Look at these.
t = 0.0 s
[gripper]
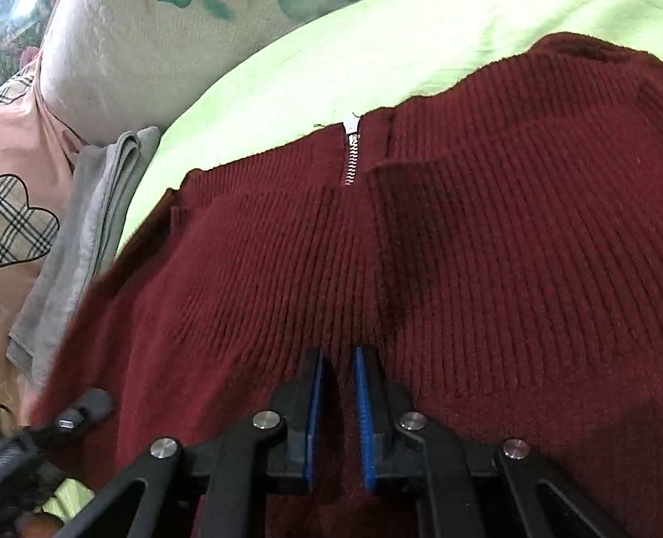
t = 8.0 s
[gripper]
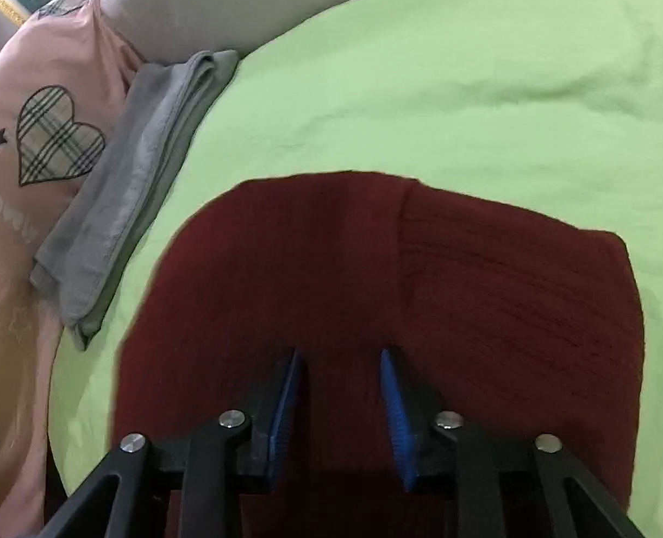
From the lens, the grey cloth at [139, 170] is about 41 centimetres away.
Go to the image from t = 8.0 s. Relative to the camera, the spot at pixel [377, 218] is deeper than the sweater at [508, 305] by 3 centimetres.
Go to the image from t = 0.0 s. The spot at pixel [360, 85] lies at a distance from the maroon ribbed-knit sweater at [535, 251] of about 18 centimetres.
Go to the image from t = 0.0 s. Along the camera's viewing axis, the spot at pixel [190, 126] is 39 centimetres out.
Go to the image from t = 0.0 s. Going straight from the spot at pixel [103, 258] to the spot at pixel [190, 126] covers 23 centimetres.
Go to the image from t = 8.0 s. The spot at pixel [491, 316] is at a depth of 11 centimetres.
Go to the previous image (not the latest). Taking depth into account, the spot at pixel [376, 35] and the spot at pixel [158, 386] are 29 centimetres apart.
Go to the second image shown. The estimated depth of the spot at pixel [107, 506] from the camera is 5 centimetres.
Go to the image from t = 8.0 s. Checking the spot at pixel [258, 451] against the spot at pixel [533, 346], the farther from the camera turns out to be the spot at pixel [533, 346].
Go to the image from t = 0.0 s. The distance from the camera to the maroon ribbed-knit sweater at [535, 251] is 9 centimetres.
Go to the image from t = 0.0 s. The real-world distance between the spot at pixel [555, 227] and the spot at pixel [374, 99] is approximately 15 centimetres.
